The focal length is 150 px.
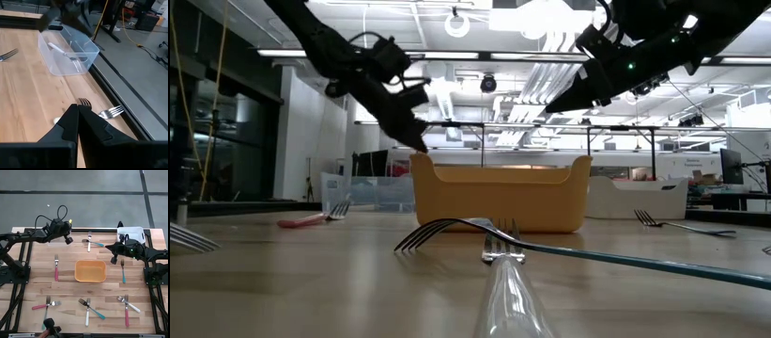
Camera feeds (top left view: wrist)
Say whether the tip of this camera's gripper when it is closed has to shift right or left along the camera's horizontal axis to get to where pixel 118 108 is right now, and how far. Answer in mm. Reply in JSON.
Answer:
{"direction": "right", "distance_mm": 87}

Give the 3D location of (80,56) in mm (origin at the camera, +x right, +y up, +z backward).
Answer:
(-9, 74, -411)

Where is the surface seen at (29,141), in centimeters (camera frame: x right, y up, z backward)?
(-9.9, -10.5, -26.4)

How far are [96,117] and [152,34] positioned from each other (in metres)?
4.886

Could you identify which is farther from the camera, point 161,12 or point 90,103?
point 161,12

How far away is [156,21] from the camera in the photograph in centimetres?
442.0

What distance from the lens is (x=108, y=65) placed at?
95.22 inches

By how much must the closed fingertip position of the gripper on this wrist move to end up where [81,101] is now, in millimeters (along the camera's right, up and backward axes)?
(-4, -26, -269)

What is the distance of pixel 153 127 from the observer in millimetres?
1707

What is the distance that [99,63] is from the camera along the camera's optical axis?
238.5 centimetres

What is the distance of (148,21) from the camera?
4321mm

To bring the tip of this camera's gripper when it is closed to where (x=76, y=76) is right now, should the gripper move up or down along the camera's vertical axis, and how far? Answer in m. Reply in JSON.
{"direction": "up", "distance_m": 0.042}

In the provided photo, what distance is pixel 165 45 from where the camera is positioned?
12.885 feet

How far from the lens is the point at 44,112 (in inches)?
12.65

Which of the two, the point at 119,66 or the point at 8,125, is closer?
the point at 8,125

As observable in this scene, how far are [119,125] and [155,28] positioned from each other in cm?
542.0

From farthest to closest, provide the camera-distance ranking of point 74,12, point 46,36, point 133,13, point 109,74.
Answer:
point 133,13 → point 109,74 → point 46,36 → point 74,12

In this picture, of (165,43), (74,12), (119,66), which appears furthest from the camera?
(165,43)

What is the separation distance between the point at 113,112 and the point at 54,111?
0.463 ft

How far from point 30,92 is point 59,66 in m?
0.110

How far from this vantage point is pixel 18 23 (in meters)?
0.570

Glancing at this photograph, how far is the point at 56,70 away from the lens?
0.418 metres

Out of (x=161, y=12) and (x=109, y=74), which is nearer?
(x=109, y=74)

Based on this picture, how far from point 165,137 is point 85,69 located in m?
1.555

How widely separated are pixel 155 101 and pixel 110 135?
221.1 centimetres

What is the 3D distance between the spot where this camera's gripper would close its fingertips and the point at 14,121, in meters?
0.224

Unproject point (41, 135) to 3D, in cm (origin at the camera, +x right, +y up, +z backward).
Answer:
(-8.2, -9.9, -28.0)
